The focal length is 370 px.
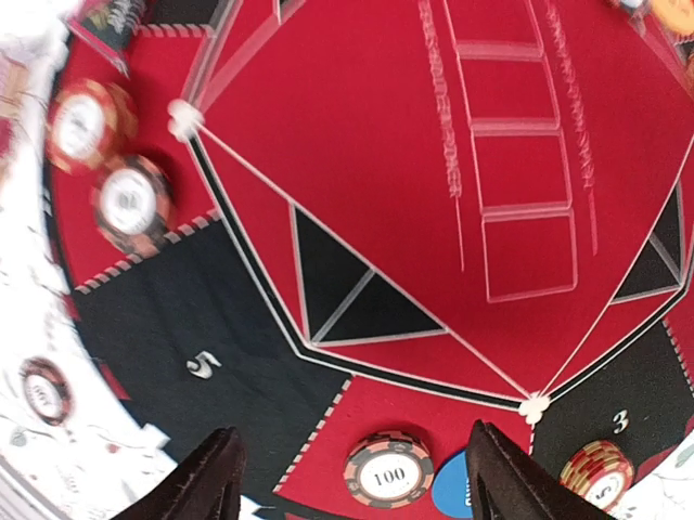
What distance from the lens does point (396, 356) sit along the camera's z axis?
5.94 inches

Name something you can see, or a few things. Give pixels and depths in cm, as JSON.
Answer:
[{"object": "round red-and-black felt mat", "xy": [358, 163], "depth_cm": 14.6}]

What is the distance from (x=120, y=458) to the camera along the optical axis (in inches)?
6.30

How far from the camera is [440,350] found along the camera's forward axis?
5.92 inches

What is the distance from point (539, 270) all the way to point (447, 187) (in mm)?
55

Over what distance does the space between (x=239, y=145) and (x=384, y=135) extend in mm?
60

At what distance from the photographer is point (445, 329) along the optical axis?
5.90 inches

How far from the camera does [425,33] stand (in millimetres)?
141

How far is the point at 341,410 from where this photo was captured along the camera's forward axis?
0.153m

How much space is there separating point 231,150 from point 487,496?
153 mm

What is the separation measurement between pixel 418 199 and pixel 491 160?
0.121 ft

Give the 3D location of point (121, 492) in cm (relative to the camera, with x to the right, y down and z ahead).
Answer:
(-13.6, 14.0, 16.2)

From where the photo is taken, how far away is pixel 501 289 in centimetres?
14.8

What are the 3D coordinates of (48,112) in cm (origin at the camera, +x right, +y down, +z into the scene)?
(-16.7, -8.1, 14.8)

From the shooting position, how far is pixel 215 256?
149mm
